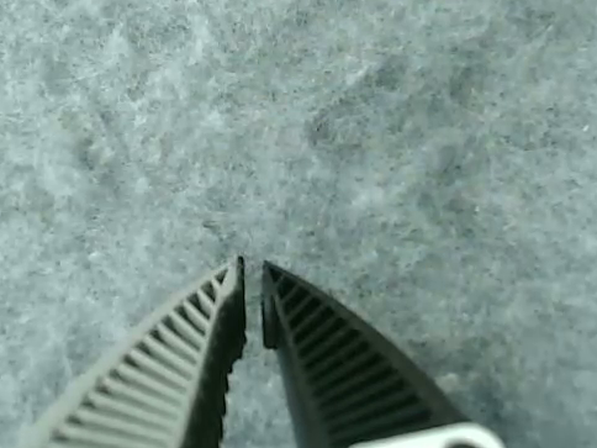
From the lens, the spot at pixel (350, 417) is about 87 mm away.
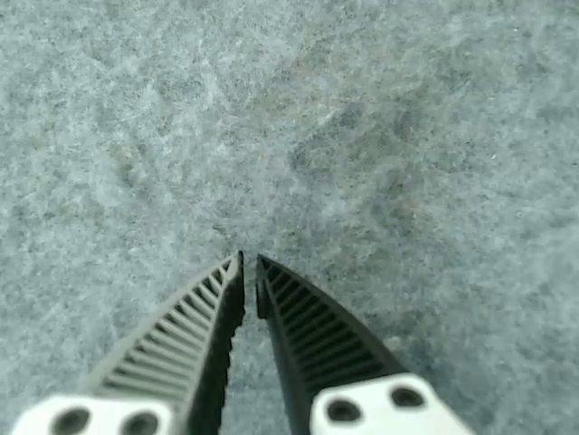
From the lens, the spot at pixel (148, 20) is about 163 mm away.
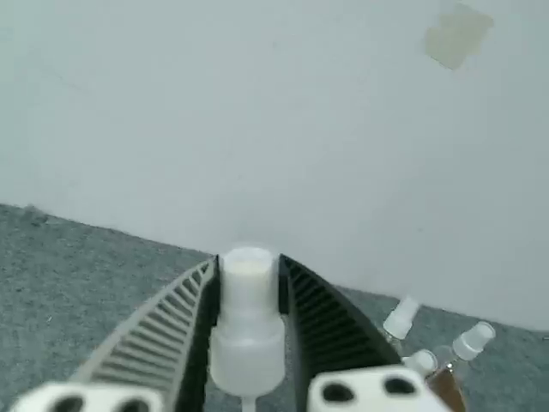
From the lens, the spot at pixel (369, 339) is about 87 mm away.
